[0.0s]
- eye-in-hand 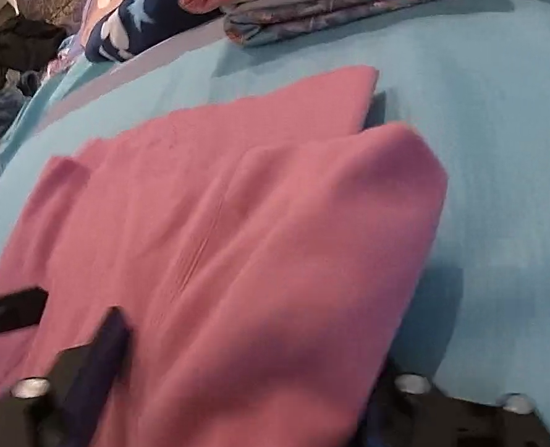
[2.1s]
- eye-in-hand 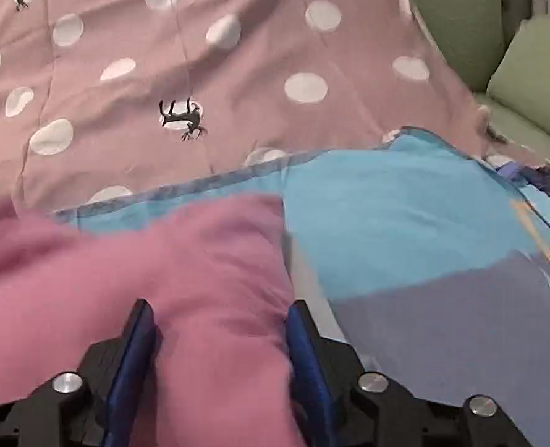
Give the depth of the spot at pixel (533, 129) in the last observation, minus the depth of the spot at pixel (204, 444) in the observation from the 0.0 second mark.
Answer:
20.1 inches
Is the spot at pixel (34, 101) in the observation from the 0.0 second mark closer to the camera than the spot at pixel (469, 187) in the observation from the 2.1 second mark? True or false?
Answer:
False
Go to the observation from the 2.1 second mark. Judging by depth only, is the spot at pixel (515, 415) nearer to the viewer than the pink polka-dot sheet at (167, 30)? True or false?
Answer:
True
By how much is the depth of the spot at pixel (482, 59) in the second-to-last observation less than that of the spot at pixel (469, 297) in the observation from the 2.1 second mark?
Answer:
3.0 inches
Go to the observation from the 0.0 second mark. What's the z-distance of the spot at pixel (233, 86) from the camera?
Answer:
Approximately 8.3 inches
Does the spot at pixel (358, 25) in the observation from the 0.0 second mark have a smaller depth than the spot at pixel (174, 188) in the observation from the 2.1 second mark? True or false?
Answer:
True
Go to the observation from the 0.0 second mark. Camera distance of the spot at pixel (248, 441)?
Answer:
Approximately 3.0 inches
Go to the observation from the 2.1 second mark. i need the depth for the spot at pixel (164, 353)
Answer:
Approximately 4.2 inches
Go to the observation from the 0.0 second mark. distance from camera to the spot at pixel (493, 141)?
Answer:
Approximately 4.7 inches
